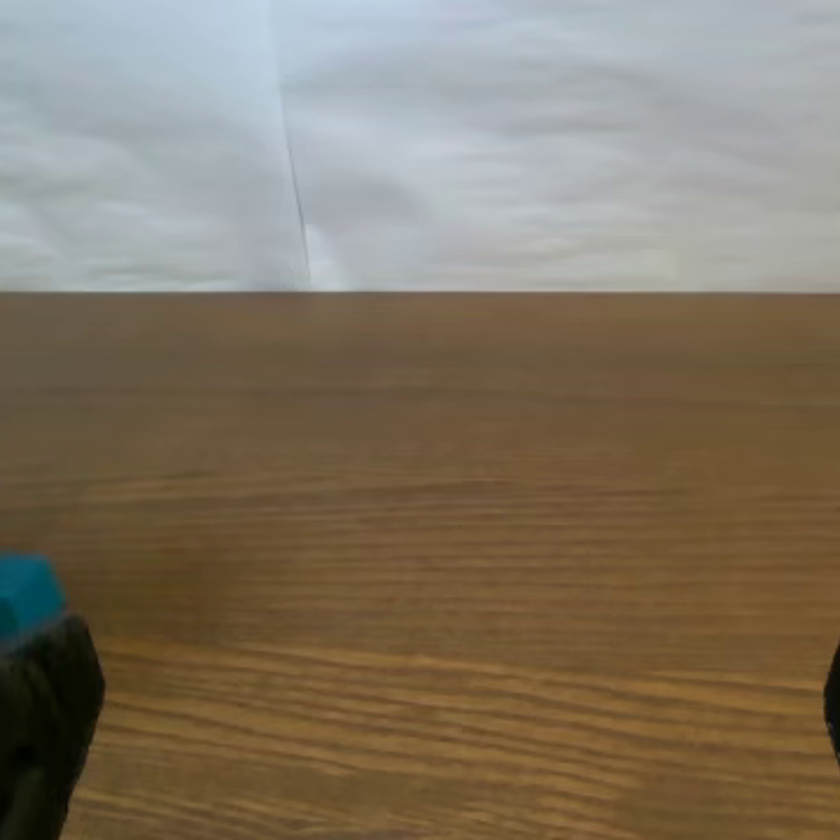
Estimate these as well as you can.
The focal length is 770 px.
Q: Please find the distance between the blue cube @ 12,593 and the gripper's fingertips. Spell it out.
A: thirty-one centimetres
